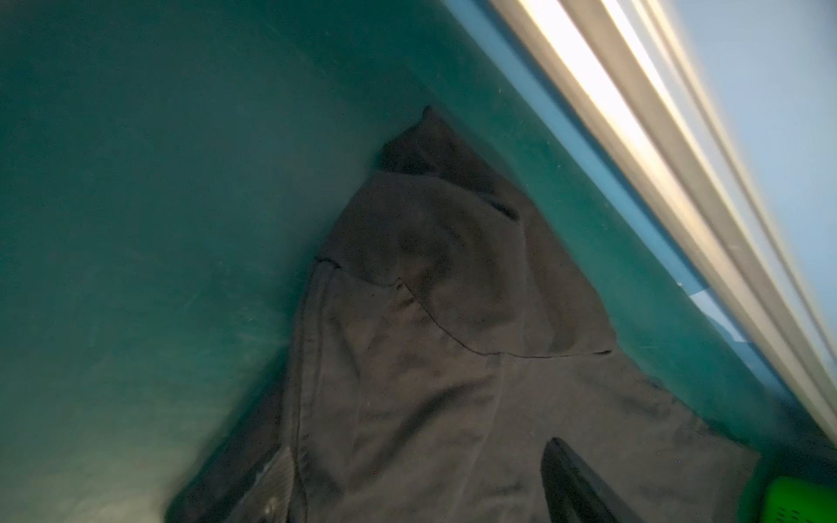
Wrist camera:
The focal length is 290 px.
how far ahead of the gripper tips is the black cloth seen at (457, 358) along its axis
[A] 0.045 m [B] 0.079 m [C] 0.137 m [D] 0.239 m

B

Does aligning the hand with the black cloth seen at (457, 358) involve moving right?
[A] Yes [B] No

A

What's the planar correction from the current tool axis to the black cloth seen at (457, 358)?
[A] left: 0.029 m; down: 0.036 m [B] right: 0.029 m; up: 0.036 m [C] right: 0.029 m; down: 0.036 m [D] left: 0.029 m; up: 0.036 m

C

